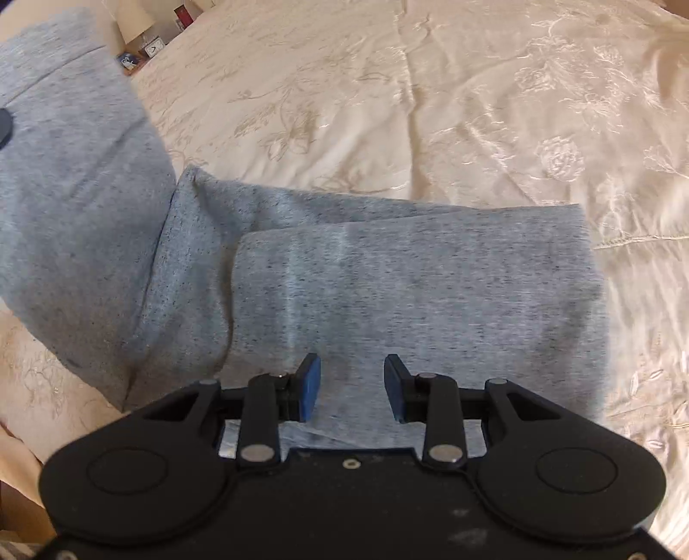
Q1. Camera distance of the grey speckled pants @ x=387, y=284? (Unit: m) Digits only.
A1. 0.214

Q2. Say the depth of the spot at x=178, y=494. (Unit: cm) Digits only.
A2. 4.0

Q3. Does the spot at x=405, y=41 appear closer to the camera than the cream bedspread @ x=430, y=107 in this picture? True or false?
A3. false

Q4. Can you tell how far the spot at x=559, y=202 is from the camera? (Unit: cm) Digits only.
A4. 21.6

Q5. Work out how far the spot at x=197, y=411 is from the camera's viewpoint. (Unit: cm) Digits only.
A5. 6.9

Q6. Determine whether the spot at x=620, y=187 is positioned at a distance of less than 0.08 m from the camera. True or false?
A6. false

